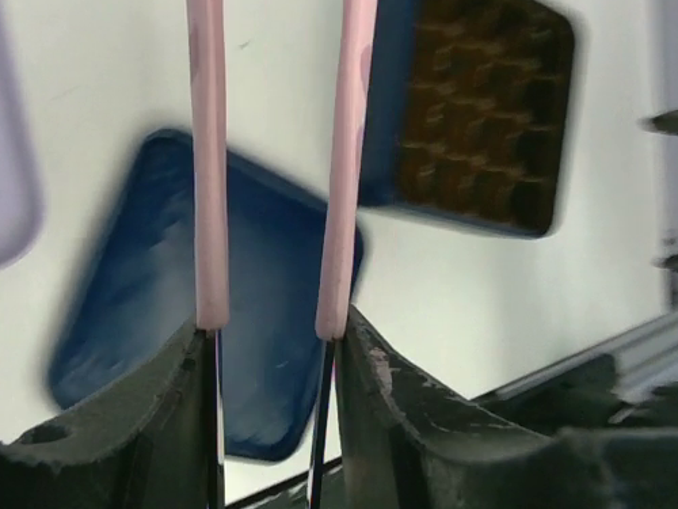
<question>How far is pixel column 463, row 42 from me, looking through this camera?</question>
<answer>43.2 cm.</answer>
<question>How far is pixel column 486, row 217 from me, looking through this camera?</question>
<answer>45.4 cm.</answer>
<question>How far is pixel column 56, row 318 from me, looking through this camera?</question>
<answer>32.5 cm.</answer>
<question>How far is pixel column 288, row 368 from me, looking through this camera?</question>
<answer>41.8 cm.</answer>
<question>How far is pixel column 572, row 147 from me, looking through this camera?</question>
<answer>59.3 cm.</answer>
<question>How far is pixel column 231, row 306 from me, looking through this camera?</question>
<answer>39.8 cm.</answer>
